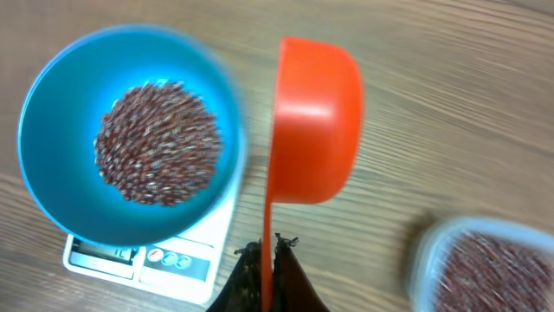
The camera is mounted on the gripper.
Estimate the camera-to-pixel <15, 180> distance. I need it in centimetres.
29.6 cm
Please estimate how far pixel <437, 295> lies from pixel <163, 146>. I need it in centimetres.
28.8 cm
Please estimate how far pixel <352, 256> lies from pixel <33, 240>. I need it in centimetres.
33.9 cm
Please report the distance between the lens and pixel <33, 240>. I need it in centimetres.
29.2 cm
